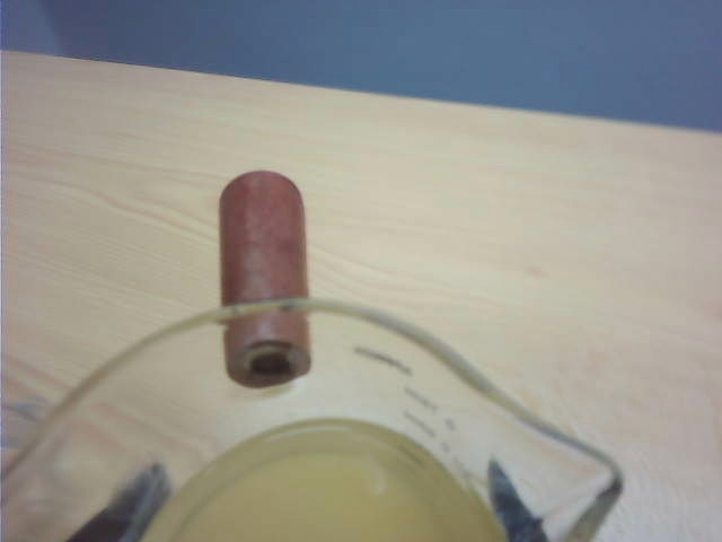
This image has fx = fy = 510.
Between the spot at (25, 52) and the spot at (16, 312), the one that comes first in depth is the spot at (16, 312).
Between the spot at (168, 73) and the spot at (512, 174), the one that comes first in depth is the spot at (512, 174).
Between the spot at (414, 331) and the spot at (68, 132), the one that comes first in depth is the spot at (414, 331).
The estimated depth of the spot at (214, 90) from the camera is 50.3 centimetres.
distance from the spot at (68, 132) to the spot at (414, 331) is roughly 38.1 centimetres
